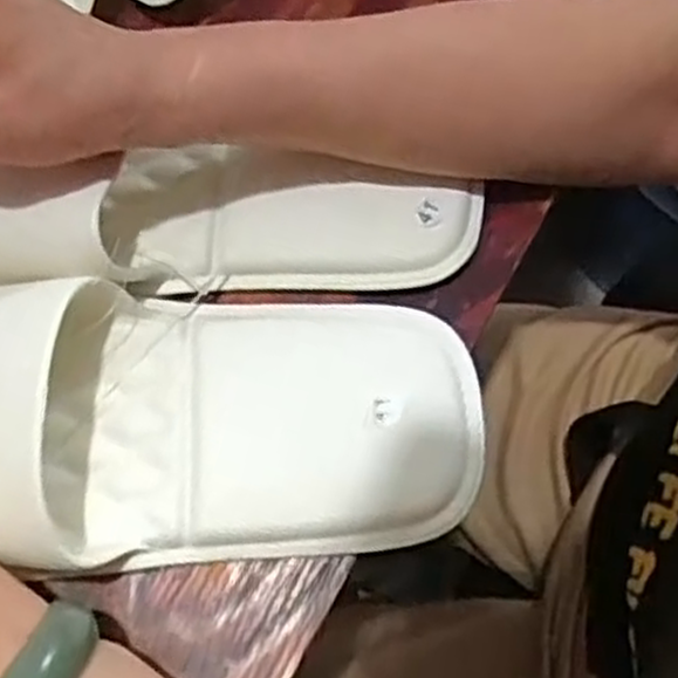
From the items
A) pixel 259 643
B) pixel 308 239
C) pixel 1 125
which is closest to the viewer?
pixel 1 125

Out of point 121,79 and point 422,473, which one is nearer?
point 121,79

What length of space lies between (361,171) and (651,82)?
0.113 metres

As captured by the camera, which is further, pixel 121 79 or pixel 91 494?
pixel 91 494

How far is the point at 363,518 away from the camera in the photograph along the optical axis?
33.9cm

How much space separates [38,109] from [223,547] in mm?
166

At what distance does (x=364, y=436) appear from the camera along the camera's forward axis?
0.343 m

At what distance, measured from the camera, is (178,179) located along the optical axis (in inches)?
14.95

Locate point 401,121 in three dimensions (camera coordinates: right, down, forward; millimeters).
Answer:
(23, -83, 343)

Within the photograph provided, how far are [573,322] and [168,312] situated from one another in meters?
0.282

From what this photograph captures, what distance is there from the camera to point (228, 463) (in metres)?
0.345

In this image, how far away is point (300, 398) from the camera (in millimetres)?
350

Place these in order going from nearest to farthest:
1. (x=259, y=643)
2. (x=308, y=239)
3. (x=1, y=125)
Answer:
(x=1, y=125) < (x=259, y=643) < (x=308, y=239)

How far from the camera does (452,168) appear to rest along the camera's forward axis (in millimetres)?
363

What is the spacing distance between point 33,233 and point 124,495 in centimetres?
10.2

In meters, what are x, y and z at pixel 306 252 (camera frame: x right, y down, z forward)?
(-0.014, -0.036, 0.373)

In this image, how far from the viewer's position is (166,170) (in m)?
0.377

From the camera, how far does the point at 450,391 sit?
1.138 ft

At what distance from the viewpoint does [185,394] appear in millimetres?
352

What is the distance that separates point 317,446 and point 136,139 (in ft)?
0.424

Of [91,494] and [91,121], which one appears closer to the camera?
[91,121]

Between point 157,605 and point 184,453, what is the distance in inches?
2.09

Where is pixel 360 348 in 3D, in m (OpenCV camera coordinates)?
(0.007, 0.002, 0.352)
